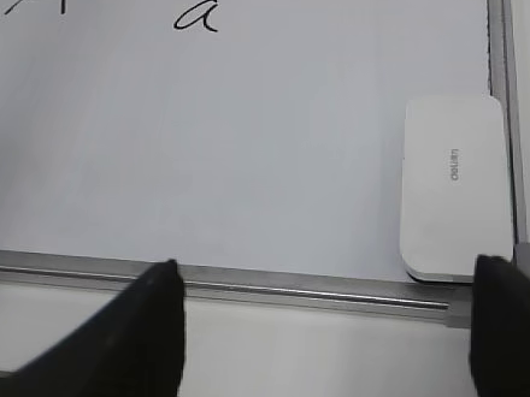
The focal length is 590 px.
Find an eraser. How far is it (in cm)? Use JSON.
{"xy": [454, 188], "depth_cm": 34.7}
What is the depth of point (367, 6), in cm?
49.8
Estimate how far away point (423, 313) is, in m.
0.342
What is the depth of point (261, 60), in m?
0.473
